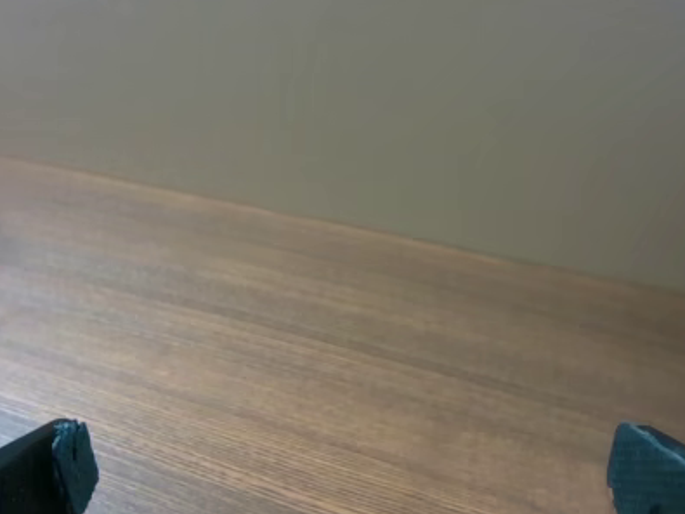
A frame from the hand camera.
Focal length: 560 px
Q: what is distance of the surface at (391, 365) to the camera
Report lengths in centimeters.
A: The depth is 42.7cm.
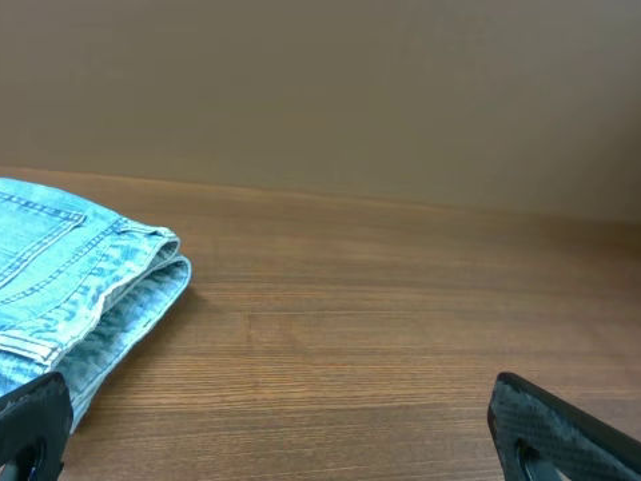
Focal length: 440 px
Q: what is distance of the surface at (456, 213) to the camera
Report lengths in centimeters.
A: The depth is 70.6cm.
